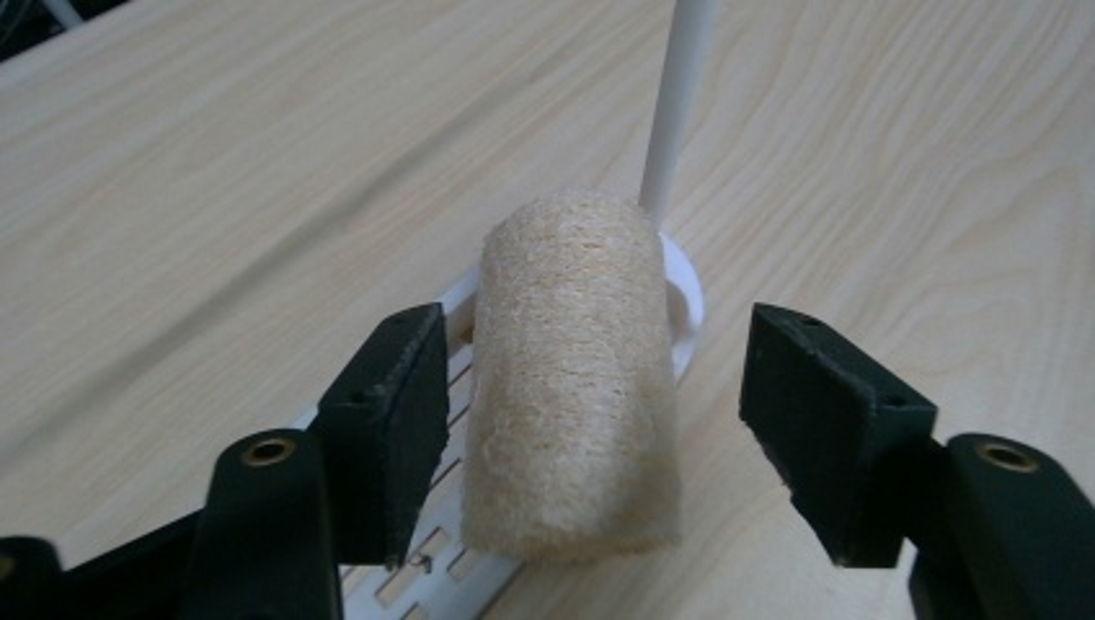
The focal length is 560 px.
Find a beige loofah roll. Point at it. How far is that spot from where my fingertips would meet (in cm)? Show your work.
Where the fingertips would meet: at (595, 347), depth ≈ 11.4 cm
Beige loofah roll: at (574, 375), depth ≈ 11.1 cm
Ahead = object depth - fingertip depth = 11.1 - 11.4 = -0.3 cm
Right of the fingertips ≈ -0.4 cm
Down from the fingertips ≈ 0.5 cm
Total distance = sqrt(ahead^2 + right^2 + down^2) = sqrt((-0.3)^2 + (-0.4)^2 + 0.5^2) = 0.7 cm
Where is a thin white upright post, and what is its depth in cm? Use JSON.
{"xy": [675, 117], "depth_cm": 12.4}
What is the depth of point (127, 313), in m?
0.177
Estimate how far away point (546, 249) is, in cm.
12.6
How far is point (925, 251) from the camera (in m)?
0.187
